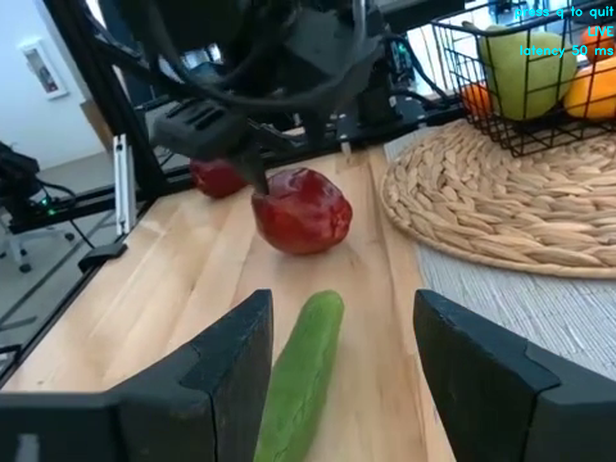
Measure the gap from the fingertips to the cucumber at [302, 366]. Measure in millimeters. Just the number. 136
